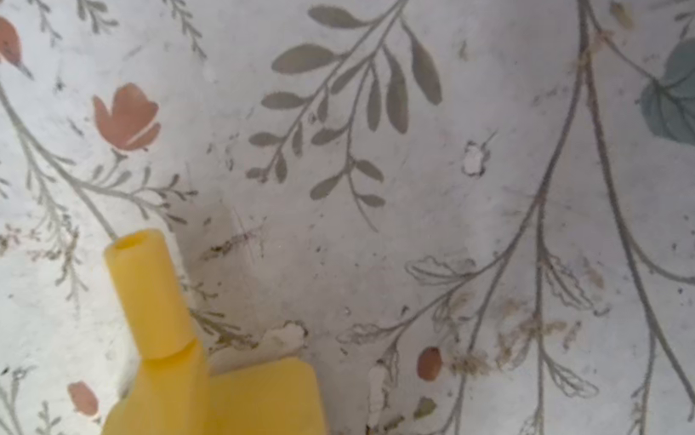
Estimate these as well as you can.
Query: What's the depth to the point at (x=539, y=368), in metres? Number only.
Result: 0.13
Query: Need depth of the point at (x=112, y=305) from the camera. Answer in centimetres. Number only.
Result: 11
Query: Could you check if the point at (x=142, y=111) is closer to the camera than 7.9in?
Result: Yes
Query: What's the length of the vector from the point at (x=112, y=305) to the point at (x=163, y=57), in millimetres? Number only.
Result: 47
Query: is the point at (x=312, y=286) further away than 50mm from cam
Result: Yes
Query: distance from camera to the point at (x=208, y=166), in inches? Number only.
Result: 4
